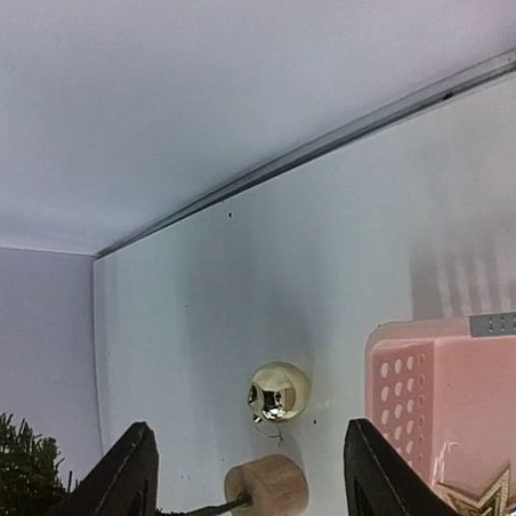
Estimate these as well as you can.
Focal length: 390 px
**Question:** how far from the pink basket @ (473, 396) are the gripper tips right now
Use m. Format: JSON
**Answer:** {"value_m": 0.21}

